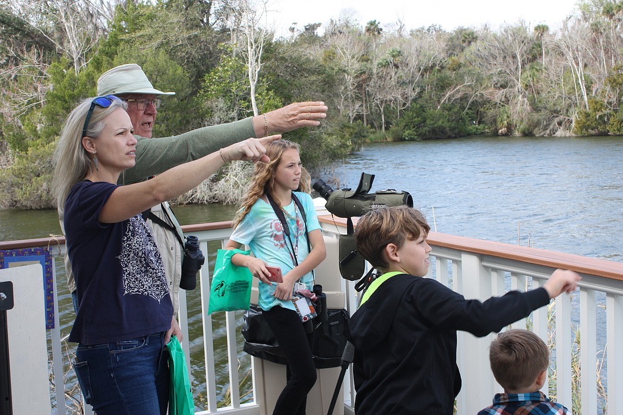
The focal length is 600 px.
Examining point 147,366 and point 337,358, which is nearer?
point 147,366

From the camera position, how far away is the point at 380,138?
1481 inches

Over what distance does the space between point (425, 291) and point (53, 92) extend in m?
18.9

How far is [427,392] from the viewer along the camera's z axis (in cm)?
159

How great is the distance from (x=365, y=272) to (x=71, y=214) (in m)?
1.60

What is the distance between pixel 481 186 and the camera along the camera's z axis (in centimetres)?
2066

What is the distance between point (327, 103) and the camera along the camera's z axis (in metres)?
21.5

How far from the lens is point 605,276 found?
1.65 m

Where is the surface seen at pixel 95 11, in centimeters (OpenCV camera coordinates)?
(-1012, -920, 2797)

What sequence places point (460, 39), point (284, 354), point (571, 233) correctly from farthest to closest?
point (460, 39), point (571, 233), point (284, 354)

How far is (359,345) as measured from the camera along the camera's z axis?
1.68 metres

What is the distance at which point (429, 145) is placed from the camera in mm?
34531

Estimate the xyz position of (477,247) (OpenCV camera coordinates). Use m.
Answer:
(0.57, 0.14, 2.07)

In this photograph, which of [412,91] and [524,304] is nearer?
[524,304]

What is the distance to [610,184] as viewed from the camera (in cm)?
1841

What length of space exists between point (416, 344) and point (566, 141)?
31.3m

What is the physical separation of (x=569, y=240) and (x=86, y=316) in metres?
12.7

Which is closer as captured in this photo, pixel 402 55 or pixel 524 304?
pixel 524 304

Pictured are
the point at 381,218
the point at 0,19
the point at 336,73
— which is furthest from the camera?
the point at 0,19

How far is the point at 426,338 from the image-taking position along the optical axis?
1579mm

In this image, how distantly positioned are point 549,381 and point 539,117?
32706mm

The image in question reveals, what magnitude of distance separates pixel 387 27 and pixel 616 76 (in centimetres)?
2143

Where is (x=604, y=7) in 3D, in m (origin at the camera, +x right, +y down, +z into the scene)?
(17.74, -12.14, 36.19)
